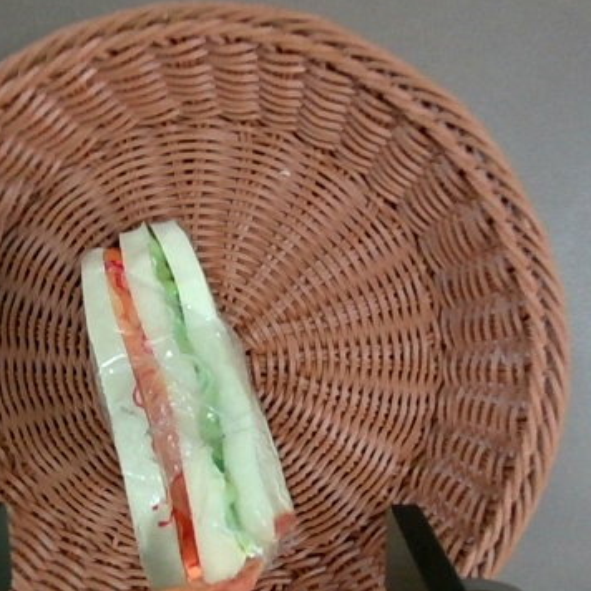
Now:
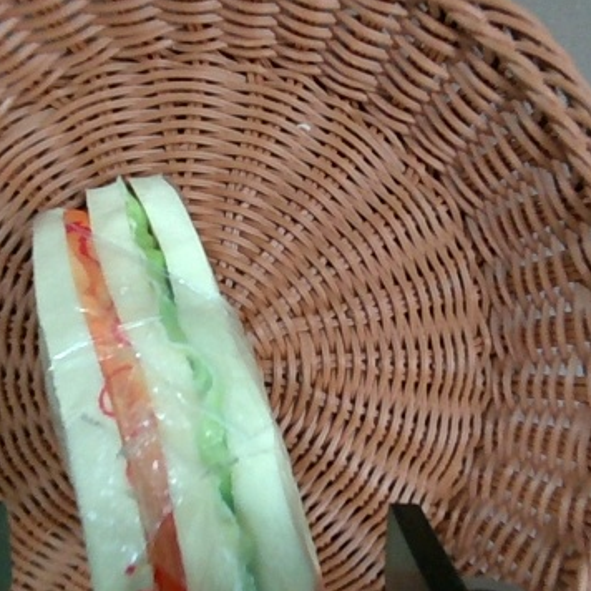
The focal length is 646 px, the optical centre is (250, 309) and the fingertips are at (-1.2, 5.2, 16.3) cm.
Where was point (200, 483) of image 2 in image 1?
[199, 452]
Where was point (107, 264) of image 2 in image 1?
[135, 294]
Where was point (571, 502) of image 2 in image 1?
[495, 460]
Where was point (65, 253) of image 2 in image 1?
[105, 285]
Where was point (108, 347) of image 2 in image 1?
[138, 357]
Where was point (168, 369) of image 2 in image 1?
[179, 372]
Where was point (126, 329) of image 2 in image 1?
[151, 344]
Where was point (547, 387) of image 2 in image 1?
[479, 372]
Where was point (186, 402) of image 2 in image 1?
[191, 396]
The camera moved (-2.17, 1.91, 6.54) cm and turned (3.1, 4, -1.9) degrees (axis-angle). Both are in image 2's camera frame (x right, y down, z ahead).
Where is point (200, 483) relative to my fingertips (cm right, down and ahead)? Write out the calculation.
Same point in image 1: (199, 452)
Lens distortion: small
Without the rotation = (199, 452) rotated by (-3.1, -4, 1.9) degrees = (147, 488)
Parallax in x = 147 - 200 = -53 px
Pixels from centre = 147 - 250 = -103 px
Depth = (focal length * move right - pixels from centre * move ahead) / parallax = (646 * (-2.17) - (-103) * 6.54) / (-53) = (-1401.82 - (-673.62)) / (-53) = -728.2 / (-53) = 13.7 cm
Right of the camera = (x - centre x) * depth / focal length = (200 - 250) * 13.7 / 646 = -1.1 cm
Down from the camera = (y - centre y) * depth / focal length = (483 - 309) * 13.7 / 646 = 3.7 cm
Offset = (right, down, depth) - fingertips = (-1.1, 3.7, 13.7) - (-1.2, 5.2, 16.3) = (0.1, -1.5, -2.6) cm
Between the fingers? no
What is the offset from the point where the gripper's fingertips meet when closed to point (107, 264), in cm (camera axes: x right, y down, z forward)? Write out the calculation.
Same point in image 1: (135, 294)
Lens distortion: small
Without the rotation = (135, 294) rotated by (-3.1, -4, 1.9) degrees = (88, 324)
Parallax in y = 324 - 264 = 60 px
Pixels from centre = 324 - 309 = 15 px
Depth = (focal length * move down - pixels from centre * move ahead) / parallax = (646 * 1.91 - 15 * 6.54) / 60 = (1233.86 - 98.1) / 60 = 1135.76 / 60 = 18.9 cm
Right of the camera = (x - centre x) * depth / focal length = (107 - 250) * 18.9 / 646 = -4.2 cm
Down from the camera = (y - centre y) * depth / focal length = (264 - 309) * 18.9 / 646 = -1.3 cm
Offset = (right, down, depth) - fingertips = (-4.2, -1.3, 18.9) - (-1.2, 5.2, 16.3) = (-3.0, -6.5, 2.6) cm
Between the fingers? no
